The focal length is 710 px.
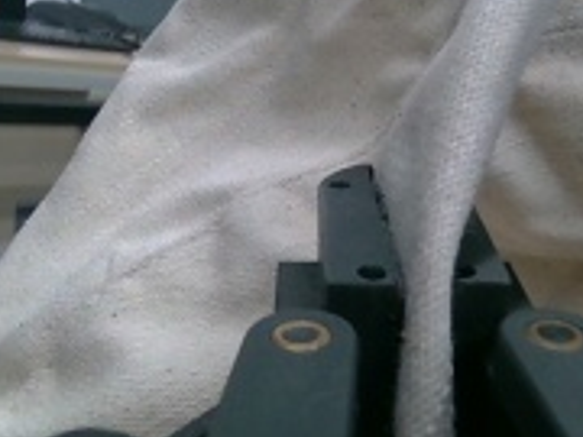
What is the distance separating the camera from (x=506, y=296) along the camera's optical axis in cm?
8.0

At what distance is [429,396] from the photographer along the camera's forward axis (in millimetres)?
80

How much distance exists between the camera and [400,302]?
82 mm

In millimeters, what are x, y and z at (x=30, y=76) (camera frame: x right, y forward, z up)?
(-517, 1398, 284)

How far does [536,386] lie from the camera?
2.53 inches

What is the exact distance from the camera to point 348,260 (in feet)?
0.281

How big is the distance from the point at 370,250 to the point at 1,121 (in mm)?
1165

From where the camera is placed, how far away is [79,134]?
1.572 meters

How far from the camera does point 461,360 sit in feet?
0.270

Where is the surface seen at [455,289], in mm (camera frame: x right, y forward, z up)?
(19, 81, -8)

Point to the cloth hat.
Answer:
(532, 72)

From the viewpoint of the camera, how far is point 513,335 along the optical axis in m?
0.073
